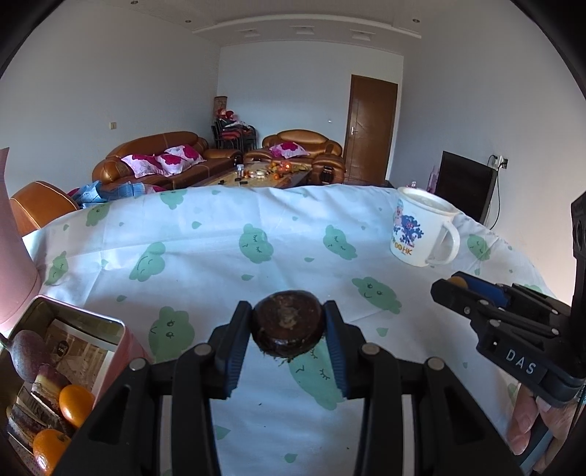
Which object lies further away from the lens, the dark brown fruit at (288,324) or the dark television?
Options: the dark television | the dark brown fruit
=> the dark television
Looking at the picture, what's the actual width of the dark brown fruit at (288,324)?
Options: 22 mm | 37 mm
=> 37 mm
